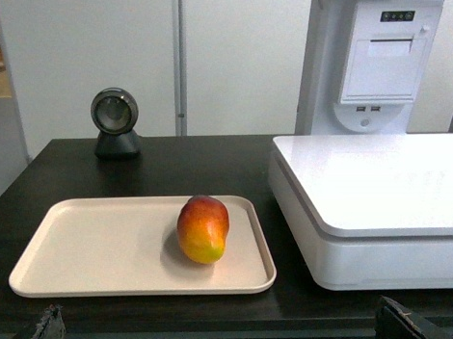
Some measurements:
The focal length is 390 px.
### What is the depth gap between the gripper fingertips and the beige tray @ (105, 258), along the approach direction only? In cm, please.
~31.8cm

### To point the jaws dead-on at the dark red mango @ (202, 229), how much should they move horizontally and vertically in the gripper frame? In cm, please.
right: 1.7cm, down: 16.0cm

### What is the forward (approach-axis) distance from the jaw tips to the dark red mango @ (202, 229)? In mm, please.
~301mm

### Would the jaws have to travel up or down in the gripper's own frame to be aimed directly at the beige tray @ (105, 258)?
down

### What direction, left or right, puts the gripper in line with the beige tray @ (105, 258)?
left

